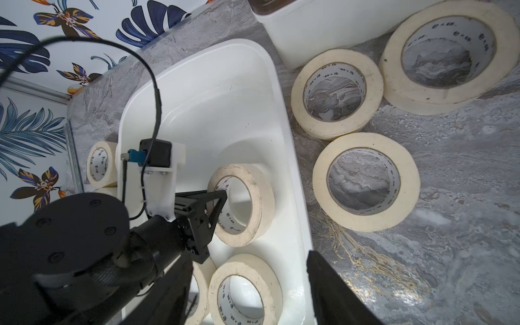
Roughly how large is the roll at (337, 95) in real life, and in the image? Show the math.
Physical size ≈ 11.8 cm
Endpoints: (323, 52), (349, 132)
Size in the image = √((349 - 323)² + (132 - 52)²) = 84 px
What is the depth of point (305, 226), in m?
0.201
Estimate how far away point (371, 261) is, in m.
0.249
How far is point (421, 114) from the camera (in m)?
0.239
